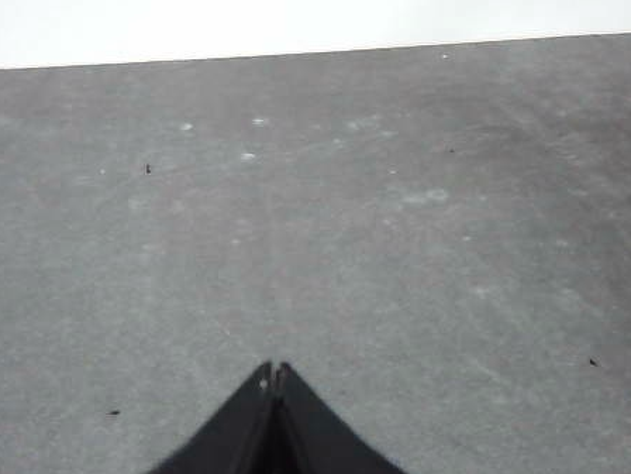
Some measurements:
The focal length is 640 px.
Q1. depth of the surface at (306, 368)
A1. Close to 29.7 cm.

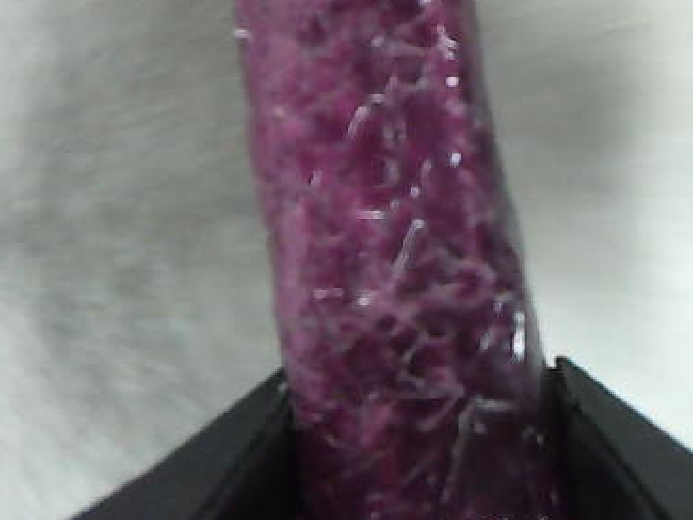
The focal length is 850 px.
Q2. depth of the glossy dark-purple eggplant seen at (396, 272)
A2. Close to 10.5 cm.

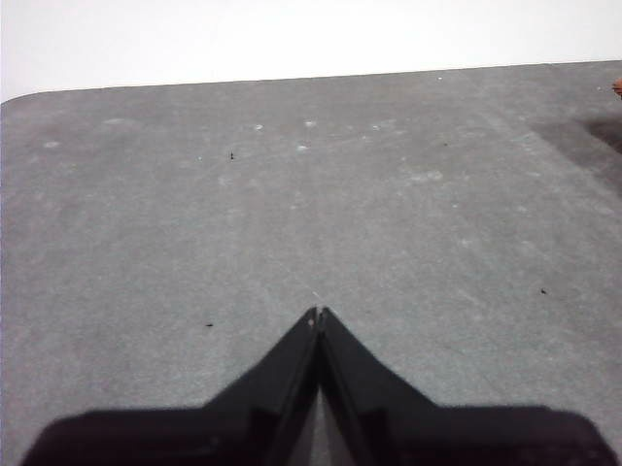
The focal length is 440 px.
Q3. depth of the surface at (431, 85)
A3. Close to 66.2 cm.

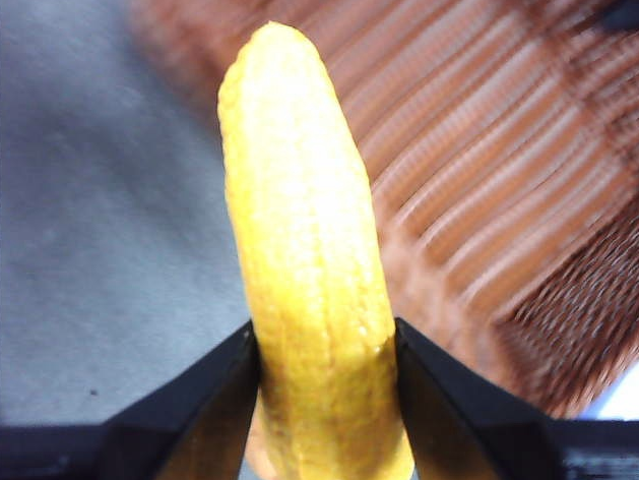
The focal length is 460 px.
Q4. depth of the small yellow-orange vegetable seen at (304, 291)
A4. Close to 10.4 cm.

